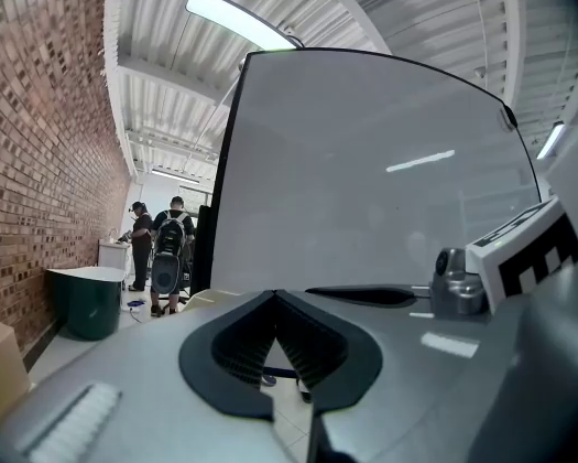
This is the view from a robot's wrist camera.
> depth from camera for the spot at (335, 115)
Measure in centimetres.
Roughly 32.9 cm
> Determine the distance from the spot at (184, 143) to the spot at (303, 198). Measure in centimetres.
Roughly 326.1 cm
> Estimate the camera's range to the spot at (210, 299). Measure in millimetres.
Roughly 272 mm
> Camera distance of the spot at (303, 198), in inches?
Roughly 12.2 in
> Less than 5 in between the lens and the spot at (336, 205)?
No
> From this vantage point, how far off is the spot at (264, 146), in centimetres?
Roughly 32.8 cm
